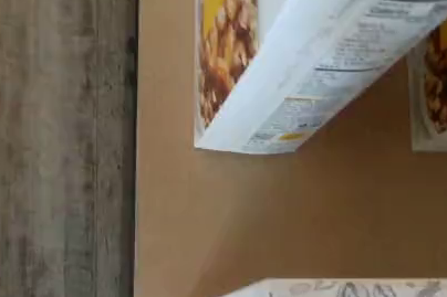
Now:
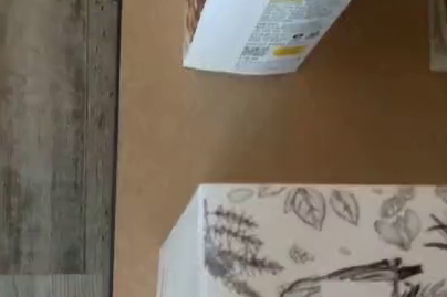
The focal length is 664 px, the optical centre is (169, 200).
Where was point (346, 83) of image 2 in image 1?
[340, 162]
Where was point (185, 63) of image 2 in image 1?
[196, 144]
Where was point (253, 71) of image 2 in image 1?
[258, 151]
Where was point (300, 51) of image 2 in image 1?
[302, 136]
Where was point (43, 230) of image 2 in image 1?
[57, 296]
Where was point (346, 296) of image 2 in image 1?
out of view
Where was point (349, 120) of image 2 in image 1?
[343, 196]
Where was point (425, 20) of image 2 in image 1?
[406, 106]
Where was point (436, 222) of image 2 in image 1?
out of view
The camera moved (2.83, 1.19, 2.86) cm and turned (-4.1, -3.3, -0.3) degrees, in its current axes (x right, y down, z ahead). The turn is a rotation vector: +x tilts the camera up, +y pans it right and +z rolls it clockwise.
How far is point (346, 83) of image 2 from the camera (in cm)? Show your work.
In image 1: (340, 162)
Lens distortion: small
Without the rotation = (340, 162) rotated by (4.1, 3.3, 0.3) degrees = (383, 114)
Disparity in x = 383 - 346 = 37 px
Pixels from centre = 383 - 169 = 214 px
Depth = (focal length × move right - pixels from centre × move ahead) / disparity = (664 × 2.83 - 214 × 2.86) / 37 = (1879.12 - 612.04) / 37 = 1267.08 / 37 = 34.2 cm
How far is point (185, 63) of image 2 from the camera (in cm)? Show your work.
In image 1: (196, 144)
Lens distortion: small
Without the rotation = (196, 144) rotated by (4.1, 3.3, 0.3) degrees = (235, 96)
Disparity in x = 235 - 185 = 50 px
Pixels from centre = 235 - 169 = 66 px
Depth = (focal length × move right - pixels from centre × move ahead) / disparity = (664 × 2.83 - 66 × 2.86) / 50 = (1879.12 - 188.76) / 50 = 1690.36 / 50 = 33.8 cm
